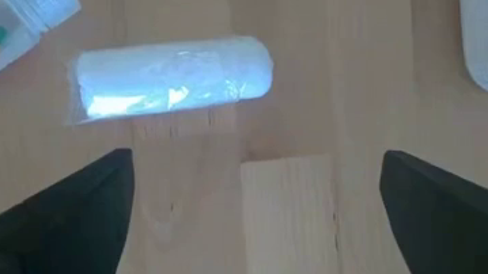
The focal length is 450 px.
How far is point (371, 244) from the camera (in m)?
0.210
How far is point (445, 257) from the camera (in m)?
0.083
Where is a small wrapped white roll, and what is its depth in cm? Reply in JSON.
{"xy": [173, 79], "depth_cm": 17.6}
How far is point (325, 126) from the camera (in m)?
0.209
